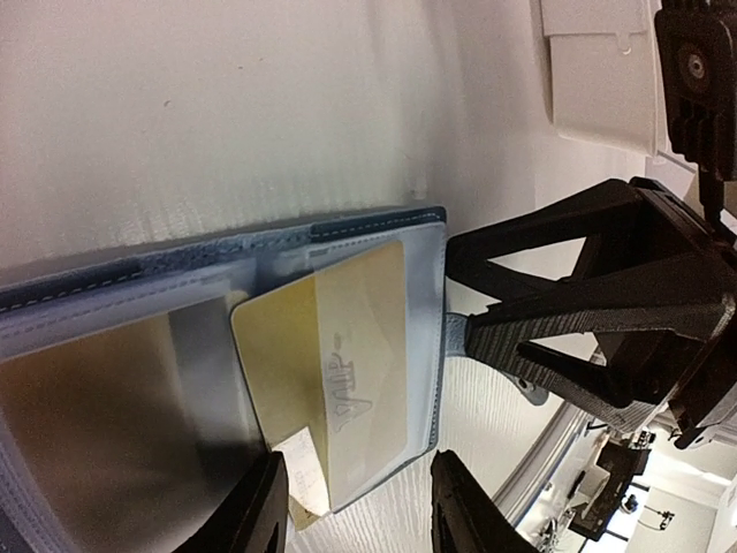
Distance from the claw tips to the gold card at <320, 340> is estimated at 4 cm.
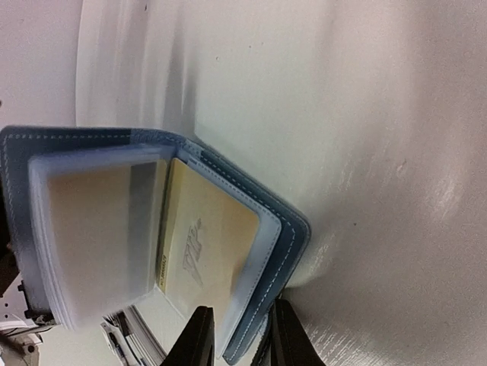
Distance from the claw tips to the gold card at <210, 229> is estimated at 4 cm.
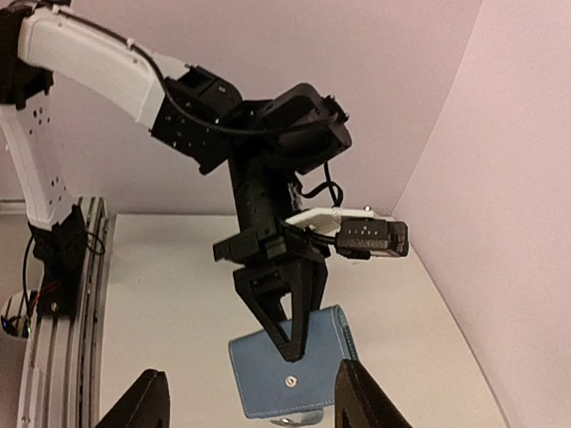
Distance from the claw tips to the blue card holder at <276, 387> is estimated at 18 cm.
